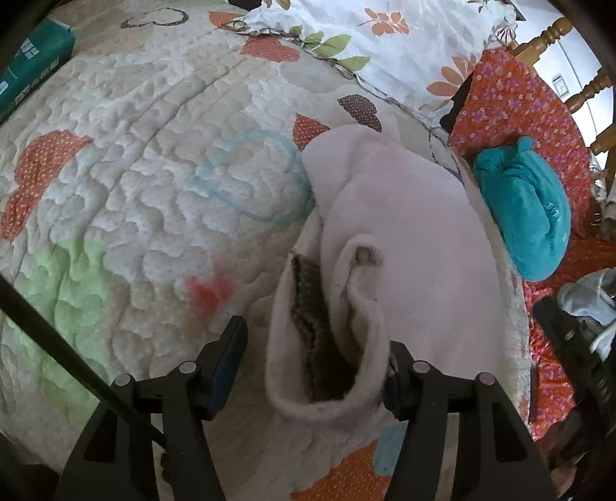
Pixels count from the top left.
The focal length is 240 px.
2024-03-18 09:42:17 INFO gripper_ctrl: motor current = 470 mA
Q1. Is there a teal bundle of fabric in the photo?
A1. Yes, on the right side.

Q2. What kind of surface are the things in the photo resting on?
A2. They are resting on a light-coloured quilted cover with a colourful pattern.

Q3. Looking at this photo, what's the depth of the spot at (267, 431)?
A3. 10.9 centimeters.

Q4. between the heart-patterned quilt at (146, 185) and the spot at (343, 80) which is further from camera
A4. The spot at (343, 80).

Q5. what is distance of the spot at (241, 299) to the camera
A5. 13.0 centimeters.

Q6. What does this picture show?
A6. A black gripper is reaching towards a folded pale pink cloth on a patterned quilt, with a pillow, a teal cloth bundle and red floral fabric nearby.

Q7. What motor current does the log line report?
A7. The log line reports a motor current of 470 mA.

